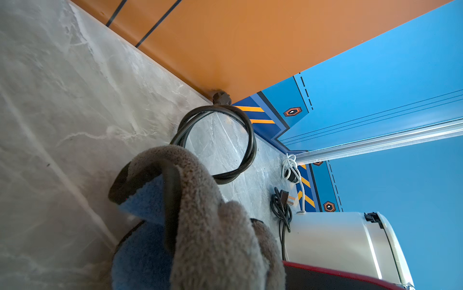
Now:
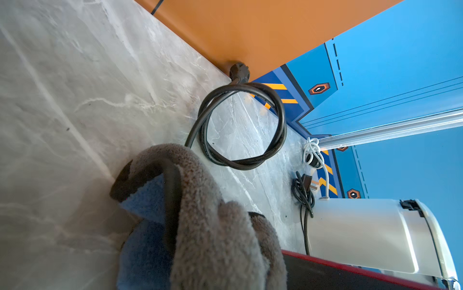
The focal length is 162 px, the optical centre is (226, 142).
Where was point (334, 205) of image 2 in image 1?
[309, 219]
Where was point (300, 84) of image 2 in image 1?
[275, 108]
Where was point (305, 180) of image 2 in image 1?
[282, 195]
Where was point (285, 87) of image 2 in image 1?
[262, 110]
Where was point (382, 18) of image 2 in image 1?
[338, 59]
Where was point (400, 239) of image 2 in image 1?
[365, 250]
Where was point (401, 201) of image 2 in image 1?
[365, 214]
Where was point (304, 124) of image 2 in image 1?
[283, 141]
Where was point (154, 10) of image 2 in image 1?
[139, 43]
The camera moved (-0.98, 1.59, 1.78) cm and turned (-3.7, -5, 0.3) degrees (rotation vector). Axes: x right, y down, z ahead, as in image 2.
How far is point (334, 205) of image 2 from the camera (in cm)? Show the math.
Same point in image 1: (309, 219)
Lens distortion: small, but non-square pixels can throw off triangulation
Depth by eye ~ 40.5 cm
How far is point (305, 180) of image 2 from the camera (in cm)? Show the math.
Same point in image 1: (282, 195)
Lens distortion: small
With the camera's turn undone = (282, 195) rotated by (3.7, 5, -0.3) degrees = (297, 185)
Shift in x = 297 - 305 = -8 px, too small to triangulate
Depth by eye ~ 41.0 cm
